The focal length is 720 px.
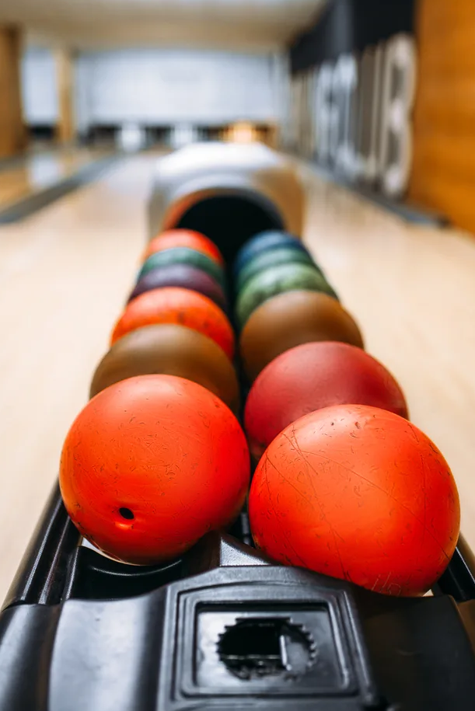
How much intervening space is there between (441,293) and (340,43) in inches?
206

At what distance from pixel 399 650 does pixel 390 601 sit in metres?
0.06

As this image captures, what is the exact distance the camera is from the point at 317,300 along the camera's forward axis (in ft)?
4.56

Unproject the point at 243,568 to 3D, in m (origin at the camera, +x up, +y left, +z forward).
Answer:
(-0.19, -0.01, 0.66)

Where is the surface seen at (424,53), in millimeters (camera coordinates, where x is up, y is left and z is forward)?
(1871, -1154, 4409)

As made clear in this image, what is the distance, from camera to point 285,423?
102 centimetres

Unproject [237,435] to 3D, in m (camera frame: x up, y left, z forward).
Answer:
(-0.10, 0.00, 0.91)

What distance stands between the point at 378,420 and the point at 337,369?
25 centimetres

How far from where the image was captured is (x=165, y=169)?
2386 mm

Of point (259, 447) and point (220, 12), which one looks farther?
point (220, 12)

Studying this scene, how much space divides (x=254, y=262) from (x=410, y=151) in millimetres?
3323

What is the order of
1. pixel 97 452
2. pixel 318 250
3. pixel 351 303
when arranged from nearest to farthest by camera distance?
pixel 97 452, pixel 351 303, pixel 318 250

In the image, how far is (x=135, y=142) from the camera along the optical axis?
49.7 feet

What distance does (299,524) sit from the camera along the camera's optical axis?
2.42 ft

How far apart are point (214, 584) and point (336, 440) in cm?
23

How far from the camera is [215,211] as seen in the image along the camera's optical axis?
2.63m

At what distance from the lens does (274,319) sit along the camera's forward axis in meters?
1.37

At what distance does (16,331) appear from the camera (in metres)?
2.16

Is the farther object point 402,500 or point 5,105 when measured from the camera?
point 5,105

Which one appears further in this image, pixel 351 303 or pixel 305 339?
pixel 351 303

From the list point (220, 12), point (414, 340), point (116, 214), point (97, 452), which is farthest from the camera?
point (220, 12)

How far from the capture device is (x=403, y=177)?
494cm

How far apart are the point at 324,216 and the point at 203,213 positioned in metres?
2.10
